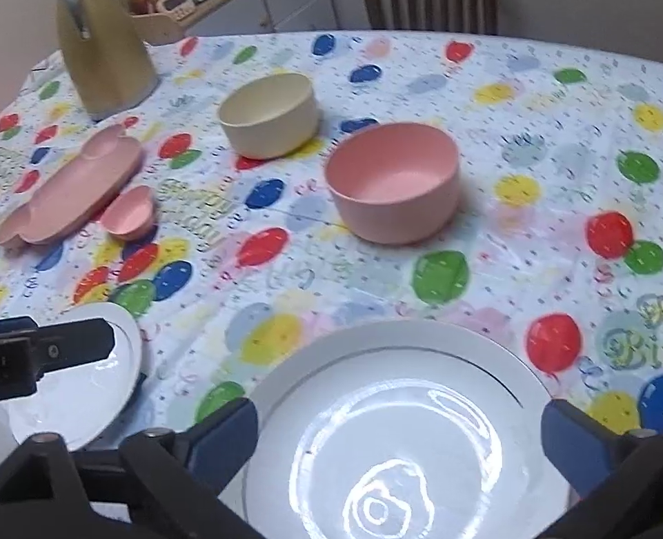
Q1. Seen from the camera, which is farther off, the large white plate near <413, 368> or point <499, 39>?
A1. point <499, 39>

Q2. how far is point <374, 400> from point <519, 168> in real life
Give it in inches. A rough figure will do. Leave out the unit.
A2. 10

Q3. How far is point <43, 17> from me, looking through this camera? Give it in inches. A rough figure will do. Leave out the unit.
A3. 38

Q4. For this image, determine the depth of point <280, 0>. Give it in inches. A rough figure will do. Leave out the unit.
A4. 46

